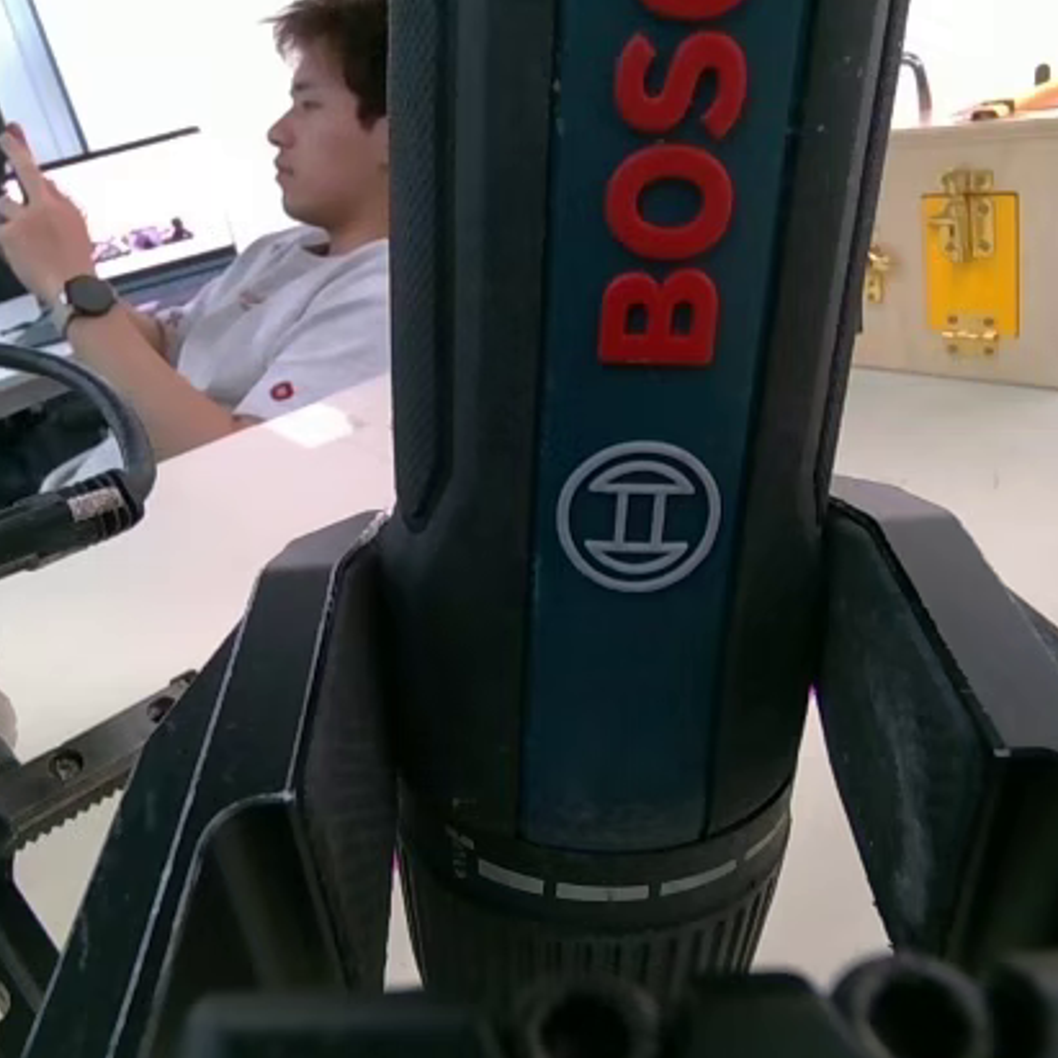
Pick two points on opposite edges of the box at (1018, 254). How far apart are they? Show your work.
True size ≈ 13.6 cm
Edges: (1005, 382), (1036, 90)
Size in pixels = √((1036 − 1005)² + (382 − 90)²) = 294 px
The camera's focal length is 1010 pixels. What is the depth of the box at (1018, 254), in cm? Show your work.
Depth = focal length × true size ÷ size in pixels = 1010 × 13.6 ÷ 294 = 46.7 cm
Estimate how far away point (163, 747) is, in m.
0.066
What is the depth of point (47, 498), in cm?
15.4
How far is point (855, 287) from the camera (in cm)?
7.1
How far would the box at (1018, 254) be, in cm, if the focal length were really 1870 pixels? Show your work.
Depth = focal length × true size ÷ size in pixels = 1870 × 13.6 ÷ 294 = 86.5 cm
